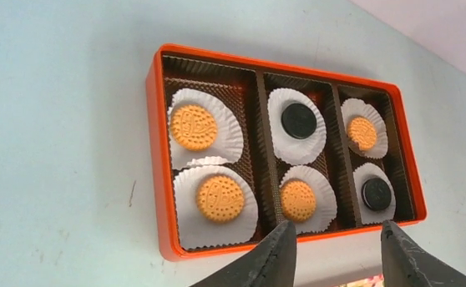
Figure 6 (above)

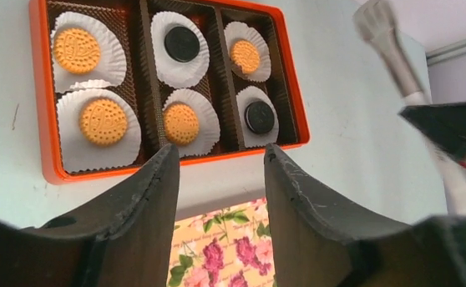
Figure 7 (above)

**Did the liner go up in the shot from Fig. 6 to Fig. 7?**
Yes.

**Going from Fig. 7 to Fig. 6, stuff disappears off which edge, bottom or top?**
Bottom.

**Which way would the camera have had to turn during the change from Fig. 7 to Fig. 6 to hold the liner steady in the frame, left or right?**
Right.

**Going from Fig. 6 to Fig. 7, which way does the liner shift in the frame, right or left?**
Left.

